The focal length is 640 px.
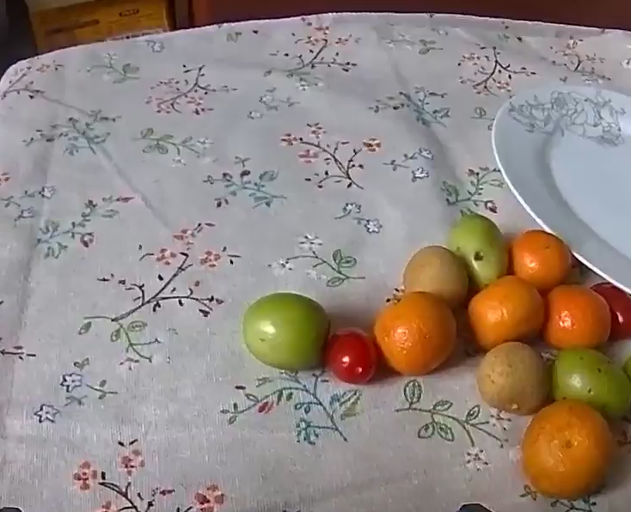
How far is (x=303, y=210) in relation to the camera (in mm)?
310

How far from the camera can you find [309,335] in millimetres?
230

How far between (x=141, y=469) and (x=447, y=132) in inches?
10.02

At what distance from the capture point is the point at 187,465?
0.689ft

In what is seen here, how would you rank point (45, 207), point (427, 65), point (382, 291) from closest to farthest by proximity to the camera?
point (382, 291)
point (45, 207)
point (427, 65)

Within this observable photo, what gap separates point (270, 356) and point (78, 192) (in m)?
0.150

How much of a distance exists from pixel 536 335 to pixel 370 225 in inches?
3.81

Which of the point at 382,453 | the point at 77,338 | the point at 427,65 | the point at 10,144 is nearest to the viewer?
the point at 382,453

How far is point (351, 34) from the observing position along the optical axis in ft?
1.402

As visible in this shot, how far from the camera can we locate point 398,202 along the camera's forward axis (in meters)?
0.315

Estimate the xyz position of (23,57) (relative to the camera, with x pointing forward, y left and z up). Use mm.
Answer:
(546, 268, 198)

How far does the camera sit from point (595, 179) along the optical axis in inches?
13.35

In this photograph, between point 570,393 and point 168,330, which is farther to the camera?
point 168,330

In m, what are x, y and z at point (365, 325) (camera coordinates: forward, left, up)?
(0.262, -0.021, -0.028)

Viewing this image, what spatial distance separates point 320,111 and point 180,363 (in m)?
0.189

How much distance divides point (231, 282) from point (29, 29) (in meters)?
0.422

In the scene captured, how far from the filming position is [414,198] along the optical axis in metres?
0.317

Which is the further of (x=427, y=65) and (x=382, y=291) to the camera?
(x=427, y=65)

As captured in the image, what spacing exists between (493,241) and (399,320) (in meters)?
0.068

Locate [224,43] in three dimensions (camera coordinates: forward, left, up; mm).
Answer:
(417, 58, 146)

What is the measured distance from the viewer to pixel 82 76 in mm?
389

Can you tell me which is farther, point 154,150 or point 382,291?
point 154,150

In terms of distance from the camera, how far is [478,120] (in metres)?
0.377
